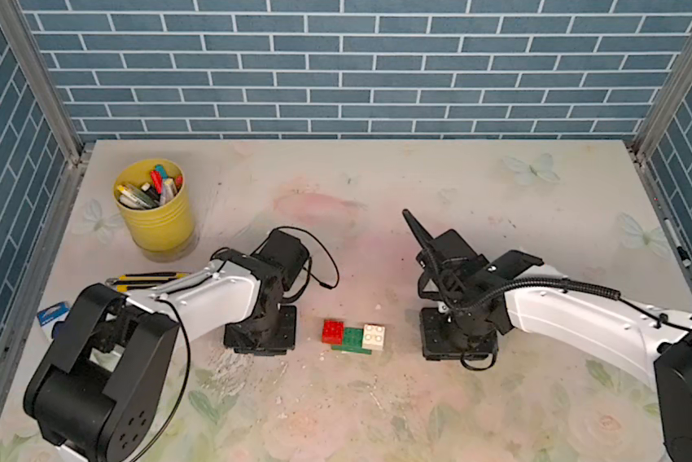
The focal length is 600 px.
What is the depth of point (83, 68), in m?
1.124
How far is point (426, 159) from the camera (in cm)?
122.3
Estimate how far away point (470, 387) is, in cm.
91.6
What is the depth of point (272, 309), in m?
0.747
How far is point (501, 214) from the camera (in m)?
1.133
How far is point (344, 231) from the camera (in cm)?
110.1
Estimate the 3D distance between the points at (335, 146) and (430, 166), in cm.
20.1
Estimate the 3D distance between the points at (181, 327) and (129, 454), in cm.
11.6
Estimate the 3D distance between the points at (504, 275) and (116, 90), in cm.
85.0
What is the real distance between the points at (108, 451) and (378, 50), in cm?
81.7
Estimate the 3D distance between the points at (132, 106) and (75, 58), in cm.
14.0
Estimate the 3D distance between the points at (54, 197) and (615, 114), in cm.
114.8
